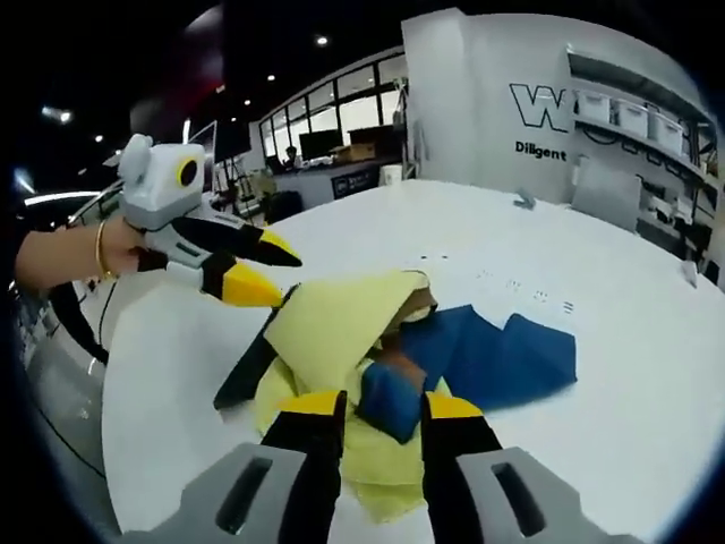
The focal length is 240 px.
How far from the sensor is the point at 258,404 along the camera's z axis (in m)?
0.16

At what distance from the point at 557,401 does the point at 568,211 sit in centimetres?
71.2

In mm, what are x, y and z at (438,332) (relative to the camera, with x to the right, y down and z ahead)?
(62, 48, 222)

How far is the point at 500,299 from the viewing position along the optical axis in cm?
27.4

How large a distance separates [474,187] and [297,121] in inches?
214.00

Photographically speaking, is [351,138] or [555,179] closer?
[555,179]

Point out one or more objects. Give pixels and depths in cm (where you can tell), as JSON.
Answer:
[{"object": "garment", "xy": [340, 329], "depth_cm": 16.4}, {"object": "table", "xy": [634, 283]}]

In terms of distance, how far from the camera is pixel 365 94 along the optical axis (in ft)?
10.14

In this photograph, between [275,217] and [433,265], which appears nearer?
[433,265]

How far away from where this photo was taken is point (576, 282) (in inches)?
10.94

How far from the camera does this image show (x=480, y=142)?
6.467 feet

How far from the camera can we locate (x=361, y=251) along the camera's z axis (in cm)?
43.0

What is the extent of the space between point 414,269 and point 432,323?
0.14 meters

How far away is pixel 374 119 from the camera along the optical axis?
3251mm

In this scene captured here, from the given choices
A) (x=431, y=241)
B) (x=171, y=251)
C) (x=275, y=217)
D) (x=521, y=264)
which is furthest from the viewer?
(x=275, y=217)

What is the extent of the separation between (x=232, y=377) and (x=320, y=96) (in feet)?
17.46

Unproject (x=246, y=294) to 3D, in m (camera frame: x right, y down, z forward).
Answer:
(-0.094, 0.008, 0.158)

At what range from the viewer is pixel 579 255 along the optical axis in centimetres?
34.1
